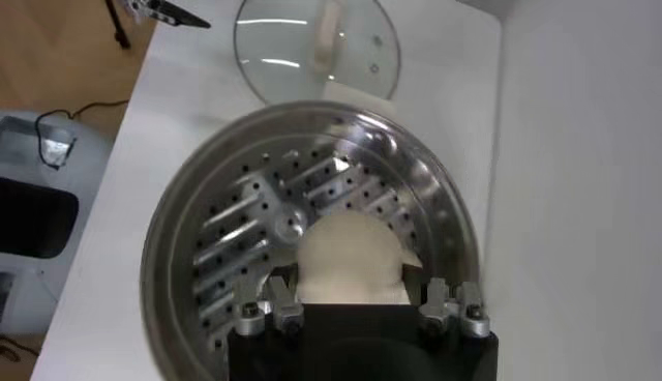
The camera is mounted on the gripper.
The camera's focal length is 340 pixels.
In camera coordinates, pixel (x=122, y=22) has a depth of 119.0 centimetres.
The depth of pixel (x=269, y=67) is 53.9 centimetres.
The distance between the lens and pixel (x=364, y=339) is 13.8 centimetres.
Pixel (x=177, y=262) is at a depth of 30.4 centimetres.
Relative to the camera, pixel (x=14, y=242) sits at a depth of 77.6 centimetres.
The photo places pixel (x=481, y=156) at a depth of 60.0 centimetres.
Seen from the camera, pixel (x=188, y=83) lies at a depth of 50.8 centimetres.
